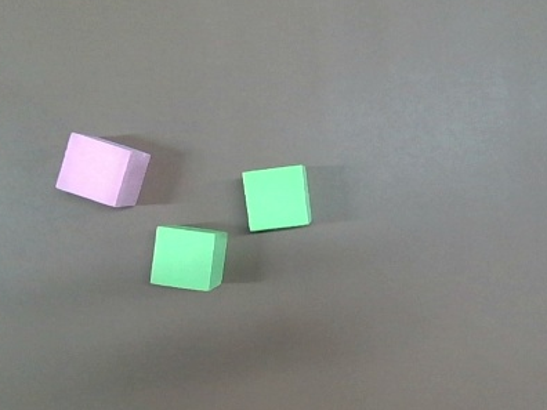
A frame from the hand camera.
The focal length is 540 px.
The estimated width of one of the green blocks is 7.1 centimetres.
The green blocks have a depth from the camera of 53.5 centimetres.
